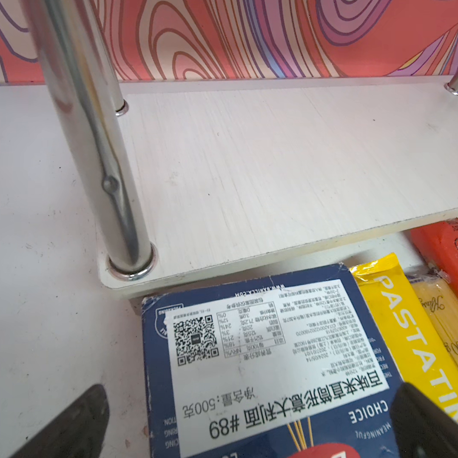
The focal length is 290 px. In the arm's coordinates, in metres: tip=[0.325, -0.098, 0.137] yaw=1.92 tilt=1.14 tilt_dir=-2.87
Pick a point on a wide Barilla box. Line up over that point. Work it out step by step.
Wide Barilla box: pixel (275, 380)
Going straight down, the gripper lands at: (229, 426)
Error right in the picture ≈ 0.023 m
Error up in the picture ≈ 0.020 m
Picture right, in the arm's axes = (cos(yaw), sin(yaw)) = (cos(1.92), sin(1.92)) = (-0.342, 0.940)
Picture up, in the arm's axes = (-sin(yaw), cos(yaw)) = (-0.940, -0.342)
Move = error right * picture right + error up * picture up = 0.023 * (-0.342, 0.940) + 0.020 * (-0.940, -0.342) = (-0.027, 0.015) m
Goal = tip + move = (0.325, -0.098) + (-0.027, 0.015) = (0.298, -0.083) m
Length of the move = sqrt((-0.027)^2 + 0.015^2) = 0.031 m
Lined up before the move (within 0.02 m)? 0.031 >= 0.02, so no
